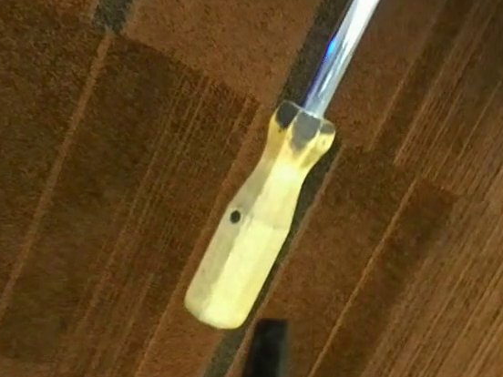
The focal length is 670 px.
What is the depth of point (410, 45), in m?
1.19
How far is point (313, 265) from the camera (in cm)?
132.2
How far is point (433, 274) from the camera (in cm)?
142.1
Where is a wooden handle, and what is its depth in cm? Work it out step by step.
Position in the image: (248, 240)
Opposite edges: (207, 324), (309, 114)
Size in the image = sqrt((309 - 207)^2 + (324 - 114)^2) = 233 px
Real size: about 12.1 cm
Depth = focal length * real size / size in the image = 670 * 12.1 / 233 = 34.8 cm
